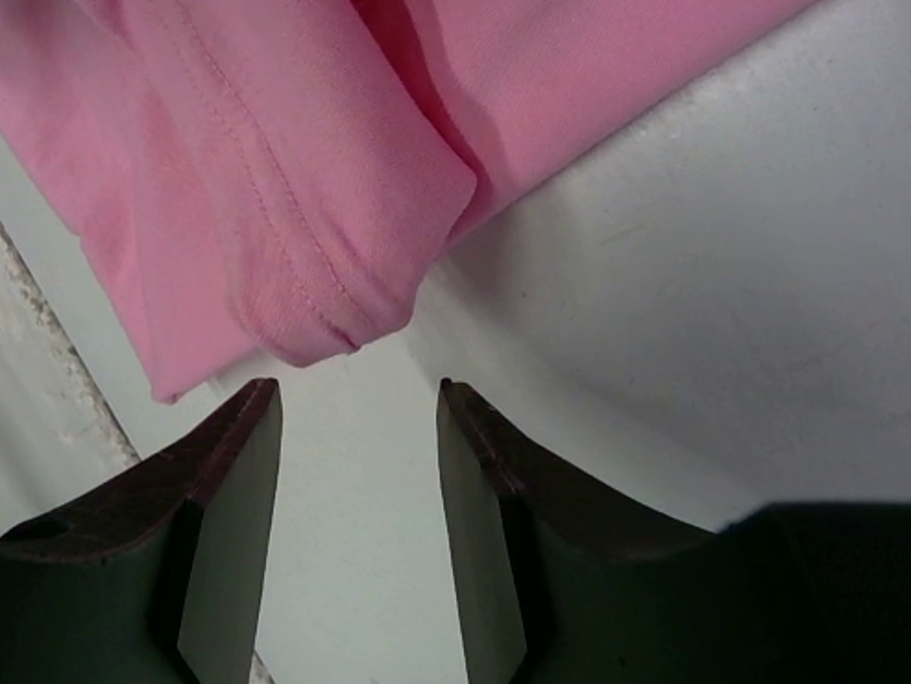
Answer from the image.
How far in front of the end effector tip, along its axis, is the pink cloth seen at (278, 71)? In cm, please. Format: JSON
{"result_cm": 3.8}

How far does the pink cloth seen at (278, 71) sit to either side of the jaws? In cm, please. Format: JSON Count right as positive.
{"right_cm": -1.5}

